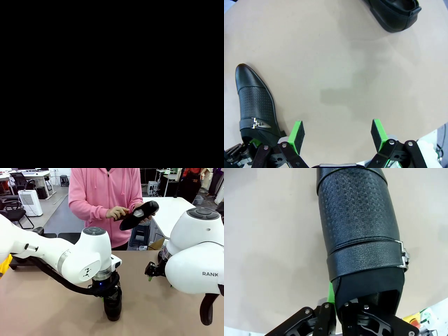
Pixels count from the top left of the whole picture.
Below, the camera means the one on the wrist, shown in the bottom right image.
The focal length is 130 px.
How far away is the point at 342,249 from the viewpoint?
0.10m

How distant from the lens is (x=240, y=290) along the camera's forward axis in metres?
0.20

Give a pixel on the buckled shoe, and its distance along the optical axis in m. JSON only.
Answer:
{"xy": [358, 220], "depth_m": 0.101}

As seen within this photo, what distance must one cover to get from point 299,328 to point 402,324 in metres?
0.08

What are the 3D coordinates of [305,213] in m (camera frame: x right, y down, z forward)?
(-0.041, -0.054, 0.159)

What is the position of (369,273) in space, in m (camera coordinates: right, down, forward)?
(0.025, 0.015, 0.093)

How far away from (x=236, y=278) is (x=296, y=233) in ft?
0.53

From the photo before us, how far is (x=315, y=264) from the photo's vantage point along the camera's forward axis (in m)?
0.19

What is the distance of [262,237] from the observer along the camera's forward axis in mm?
166

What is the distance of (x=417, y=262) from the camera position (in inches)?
7.82

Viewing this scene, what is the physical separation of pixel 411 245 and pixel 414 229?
0.03 meters

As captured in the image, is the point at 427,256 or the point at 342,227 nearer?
the point at 342,227

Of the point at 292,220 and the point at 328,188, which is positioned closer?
the point at 328,188

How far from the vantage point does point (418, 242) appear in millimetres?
184

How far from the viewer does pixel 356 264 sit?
0.312 feet

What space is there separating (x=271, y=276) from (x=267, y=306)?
0.260 ft

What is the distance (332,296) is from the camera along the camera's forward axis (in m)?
0.12

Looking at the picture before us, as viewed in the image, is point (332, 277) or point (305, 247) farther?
point (305, 247)
